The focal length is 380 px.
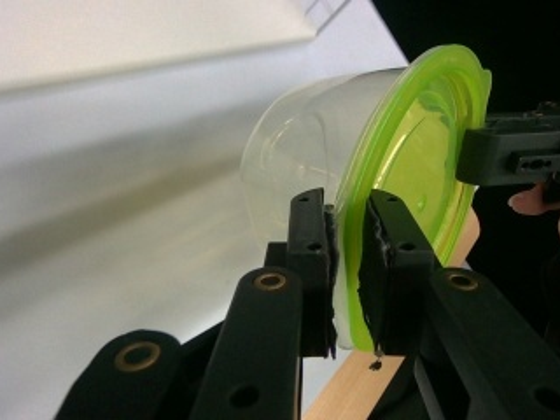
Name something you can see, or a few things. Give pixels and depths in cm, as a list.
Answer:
- green lid (413, 165): 15.3 cm

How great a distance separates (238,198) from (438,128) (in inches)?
5.43

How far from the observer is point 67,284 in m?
0.181

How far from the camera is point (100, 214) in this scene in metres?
0.200

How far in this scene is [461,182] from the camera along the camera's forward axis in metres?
0.164

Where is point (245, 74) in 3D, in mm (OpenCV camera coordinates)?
(-26, -105, 296)

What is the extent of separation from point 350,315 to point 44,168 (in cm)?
16.3

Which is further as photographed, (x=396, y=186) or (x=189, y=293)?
(x=189, y=293)

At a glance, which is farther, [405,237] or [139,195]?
[139,195]

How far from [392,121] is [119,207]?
15.2cm

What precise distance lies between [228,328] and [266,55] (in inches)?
11.61

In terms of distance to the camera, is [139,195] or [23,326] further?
[139,195]

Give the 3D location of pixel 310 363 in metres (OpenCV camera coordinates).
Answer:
(0.020, 0.097, 0.240)

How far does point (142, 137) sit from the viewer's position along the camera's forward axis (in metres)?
0.228

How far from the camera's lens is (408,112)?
0.143 metres

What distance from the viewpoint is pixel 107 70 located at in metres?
0.218

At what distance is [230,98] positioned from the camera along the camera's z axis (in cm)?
27.7

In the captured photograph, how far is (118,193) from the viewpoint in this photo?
0.208 metres
